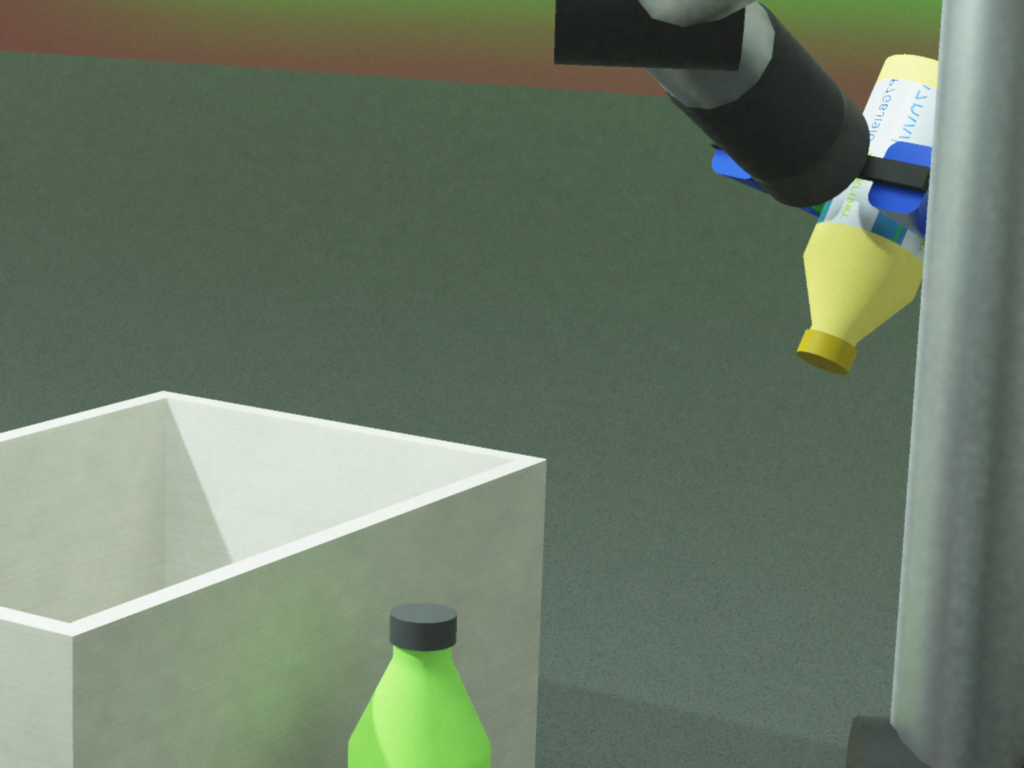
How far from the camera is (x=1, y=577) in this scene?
1.34 meters

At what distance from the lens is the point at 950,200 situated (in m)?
0.94

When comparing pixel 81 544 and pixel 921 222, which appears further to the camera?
pixel 81 544

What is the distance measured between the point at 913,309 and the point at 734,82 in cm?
192.1

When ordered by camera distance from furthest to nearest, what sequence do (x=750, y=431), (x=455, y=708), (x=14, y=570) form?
(x=750, y=431)
(x=14, y=570)
(x=455, y=708)

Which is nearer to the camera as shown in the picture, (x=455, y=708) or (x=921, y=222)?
(x=455, y=708)

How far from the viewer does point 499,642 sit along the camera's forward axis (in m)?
1.32

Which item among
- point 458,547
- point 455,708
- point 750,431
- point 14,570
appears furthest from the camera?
point 750,431

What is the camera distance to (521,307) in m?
2.98

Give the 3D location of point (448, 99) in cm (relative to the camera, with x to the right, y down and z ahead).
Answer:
(-13.6, -61.0, 535.9)

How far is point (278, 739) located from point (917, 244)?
0.44 meters

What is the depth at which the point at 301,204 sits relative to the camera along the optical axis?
375.4cm

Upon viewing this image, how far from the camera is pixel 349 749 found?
111.8 centimetres

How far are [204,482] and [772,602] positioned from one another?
0.56 metres

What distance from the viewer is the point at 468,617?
128.4 cm

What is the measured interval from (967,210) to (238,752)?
41.9cm

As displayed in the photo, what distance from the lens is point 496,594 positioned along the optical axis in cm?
130.6

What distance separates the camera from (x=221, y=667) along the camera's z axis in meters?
1.10

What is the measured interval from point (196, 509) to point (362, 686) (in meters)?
0.28

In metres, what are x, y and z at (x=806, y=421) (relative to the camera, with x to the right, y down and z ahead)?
(0.287, 0.037, 2.436)

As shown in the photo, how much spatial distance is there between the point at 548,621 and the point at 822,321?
1.656 ft

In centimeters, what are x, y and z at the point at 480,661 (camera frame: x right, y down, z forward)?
(-1.6, 14.4, 130.1)
